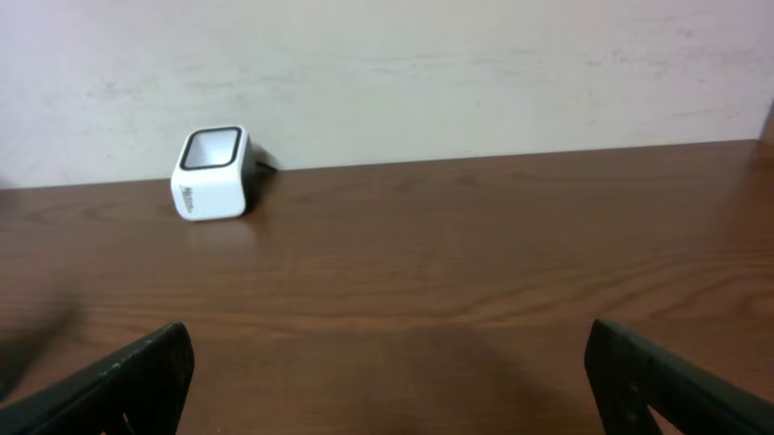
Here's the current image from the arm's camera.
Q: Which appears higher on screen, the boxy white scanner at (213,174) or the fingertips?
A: the boxy white scanner at (213,174)
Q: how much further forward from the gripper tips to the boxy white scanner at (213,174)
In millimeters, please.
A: 386
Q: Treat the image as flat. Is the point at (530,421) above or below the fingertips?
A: below
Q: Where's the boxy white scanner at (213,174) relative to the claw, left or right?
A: left
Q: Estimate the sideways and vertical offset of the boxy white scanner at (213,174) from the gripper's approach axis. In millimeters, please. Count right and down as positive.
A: (-212, 83)
